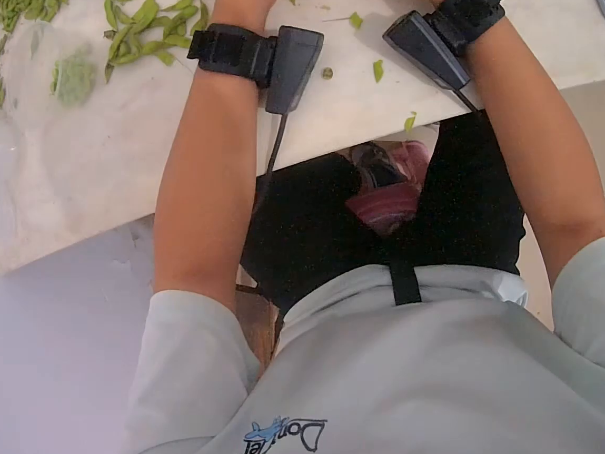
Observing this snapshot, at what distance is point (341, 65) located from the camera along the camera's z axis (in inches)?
9.65

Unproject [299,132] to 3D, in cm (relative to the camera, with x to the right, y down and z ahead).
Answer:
(-0.3, -8.2, 27.4)

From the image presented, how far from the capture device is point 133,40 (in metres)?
0.251

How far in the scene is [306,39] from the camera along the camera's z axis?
21.0 centimetres

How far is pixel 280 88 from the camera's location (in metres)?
0.229

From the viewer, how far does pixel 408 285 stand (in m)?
0.377

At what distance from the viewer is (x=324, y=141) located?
0.274 m

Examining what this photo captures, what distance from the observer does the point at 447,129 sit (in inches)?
18.67

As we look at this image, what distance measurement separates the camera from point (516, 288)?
1.218ft

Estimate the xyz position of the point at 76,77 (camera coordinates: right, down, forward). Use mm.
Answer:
(-263, -168, 277)

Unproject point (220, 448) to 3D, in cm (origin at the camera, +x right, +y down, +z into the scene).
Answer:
(-5.5, 15.2, 17.8)

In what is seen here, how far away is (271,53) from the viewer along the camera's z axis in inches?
8.48
